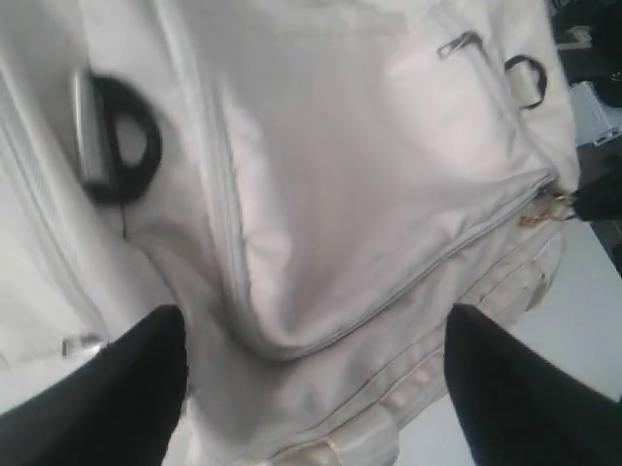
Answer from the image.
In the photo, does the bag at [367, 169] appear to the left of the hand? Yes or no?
No
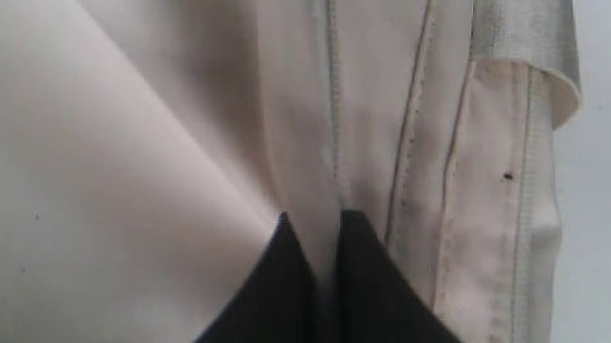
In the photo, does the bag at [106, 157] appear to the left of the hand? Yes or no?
Yes
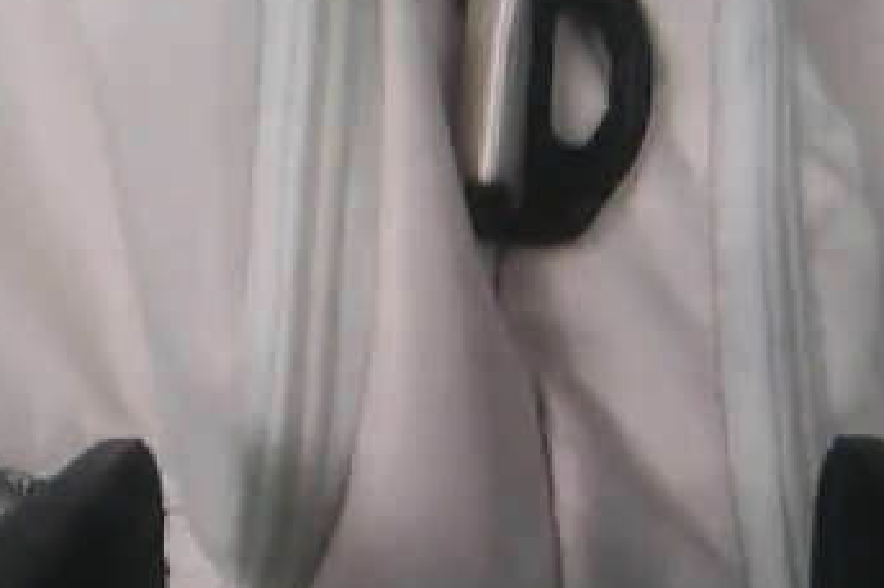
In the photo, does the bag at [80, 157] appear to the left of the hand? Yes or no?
Yes
